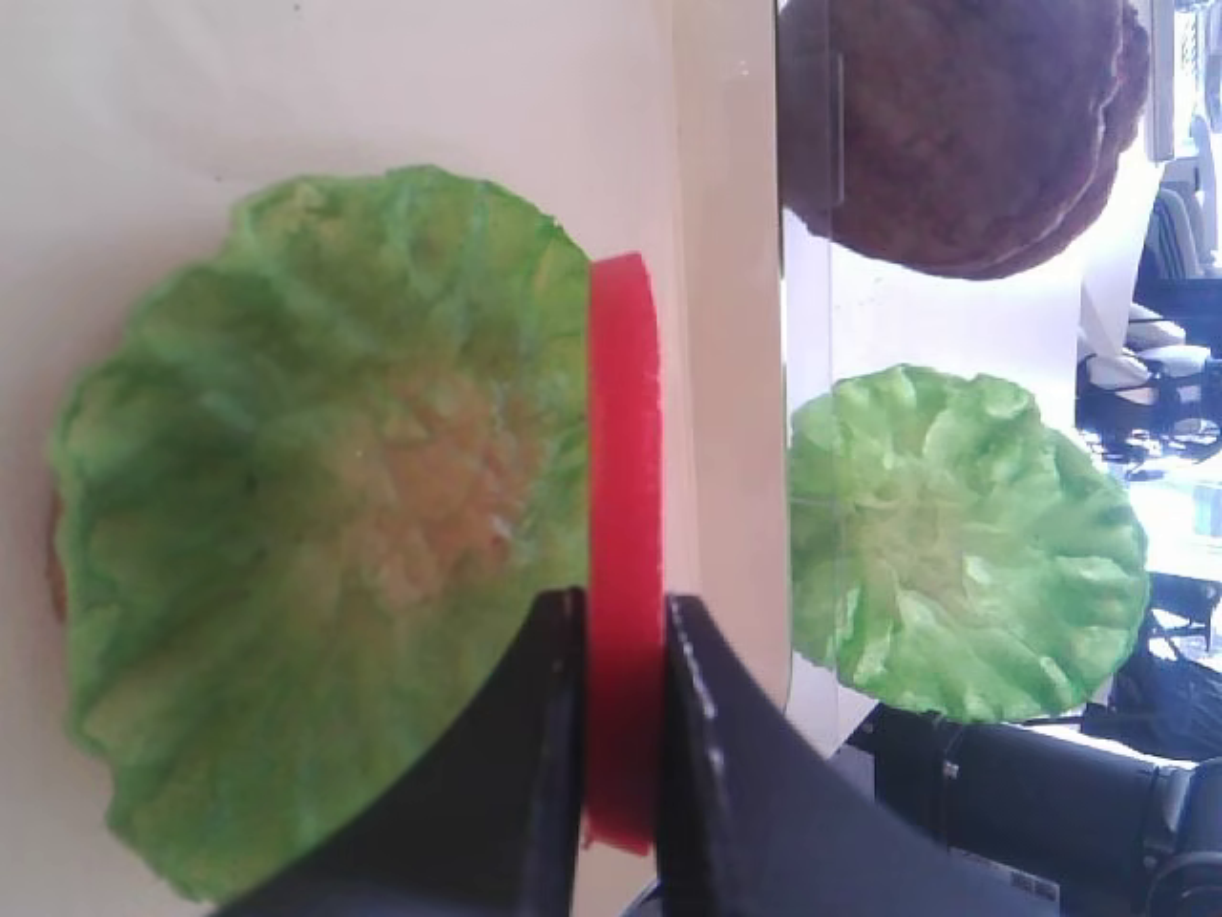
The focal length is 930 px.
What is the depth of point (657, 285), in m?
0.241
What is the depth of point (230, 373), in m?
0.130
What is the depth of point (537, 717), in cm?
8.6
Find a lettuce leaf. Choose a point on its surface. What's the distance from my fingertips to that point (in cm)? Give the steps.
Where the fingertips would meet: pixel (621, 634), depth ≈ 12.1 cm
Lettuce leaf: pixel (314, 516), depth ≈ 14.4 cm
Forward = object depth − fingertip depth = 14.4 − 12.1 = 2.3 cm
Right of the fingertips ≈ -4.7 cm
Down from the fingertips ≈ -1.3 cm
Distance = √(forward² + right² + down²) = √(2.3² + (-4.7)² + (-1.3)²) = 5.4 cm
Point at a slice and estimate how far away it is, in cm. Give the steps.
Pixel: (625, 554)
Opposite edges: (623, 847), (628, 254)
Apparent span = √((628 − 623)² + (847 − 254)²) = 593 px
Actual span ≈ 6.9 cm
Distance = focal length × actual span / apparent span = 930 × 6.9 / 593 = 10.8 cm
